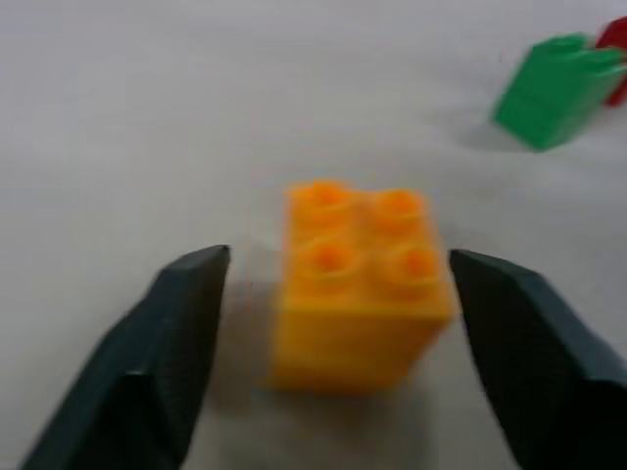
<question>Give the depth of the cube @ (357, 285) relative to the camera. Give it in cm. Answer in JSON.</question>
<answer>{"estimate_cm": 7.8}</answer>
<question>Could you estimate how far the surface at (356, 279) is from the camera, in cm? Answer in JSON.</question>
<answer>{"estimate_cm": 7.8}</answer>
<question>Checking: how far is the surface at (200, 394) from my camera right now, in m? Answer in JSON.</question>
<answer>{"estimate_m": 0.076}</answer>
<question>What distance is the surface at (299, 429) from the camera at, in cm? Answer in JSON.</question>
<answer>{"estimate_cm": 8.7}</answer>
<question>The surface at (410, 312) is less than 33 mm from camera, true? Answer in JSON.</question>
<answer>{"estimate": false}</answer>
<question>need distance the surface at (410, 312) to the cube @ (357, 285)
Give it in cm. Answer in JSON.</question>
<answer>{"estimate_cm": 1.2}</answer>
